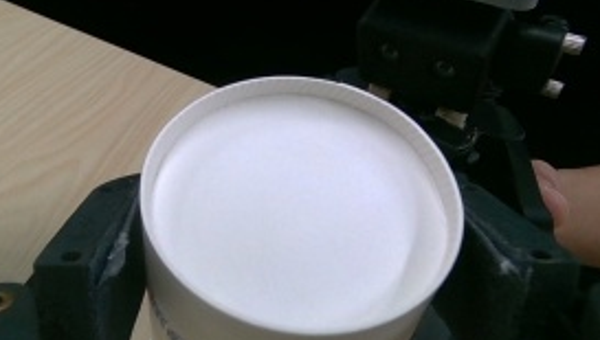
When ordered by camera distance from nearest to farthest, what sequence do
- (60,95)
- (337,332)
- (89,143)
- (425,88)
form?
(337,332), (425,88), (89,143), (60,95)

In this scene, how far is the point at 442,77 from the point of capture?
165 millimetres

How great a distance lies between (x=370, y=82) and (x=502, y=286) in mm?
116

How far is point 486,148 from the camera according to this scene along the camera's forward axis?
178 millimetres

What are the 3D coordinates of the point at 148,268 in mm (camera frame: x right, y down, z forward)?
(-26, 17, 78)

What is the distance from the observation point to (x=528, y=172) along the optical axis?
0.544ft

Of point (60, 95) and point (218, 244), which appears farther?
point (60, 95)

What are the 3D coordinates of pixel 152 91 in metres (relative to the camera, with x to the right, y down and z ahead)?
(-0.139, -0.075, 0.438)

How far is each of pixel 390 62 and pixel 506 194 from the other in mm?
57

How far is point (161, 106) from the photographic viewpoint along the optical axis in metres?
0.420

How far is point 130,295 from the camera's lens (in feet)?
0.259

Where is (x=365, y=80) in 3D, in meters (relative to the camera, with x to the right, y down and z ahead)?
(0.023, -0.033, 0.181)

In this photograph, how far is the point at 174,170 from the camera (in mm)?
80

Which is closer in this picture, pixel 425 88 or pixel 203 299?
pixel 203 299

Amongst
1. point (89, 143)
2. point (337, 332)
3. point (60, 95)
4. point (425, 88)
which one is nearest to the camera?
point (337, 332)

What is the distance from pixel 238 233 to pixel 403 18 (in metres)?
0.115

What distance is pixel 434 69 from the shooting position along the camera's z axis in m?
0.165

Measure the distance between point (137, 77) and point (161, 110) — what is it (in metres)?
0.058

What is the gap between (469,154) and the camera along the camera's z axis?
17.2 centimetres

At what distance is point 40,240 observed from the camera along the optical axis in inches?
10.01

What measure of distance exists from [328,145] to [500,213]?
32 millimetres

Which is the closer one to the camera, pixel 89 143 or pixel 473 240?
pixel 473 240

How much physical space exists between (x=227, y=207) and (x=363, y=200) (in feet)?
0.076
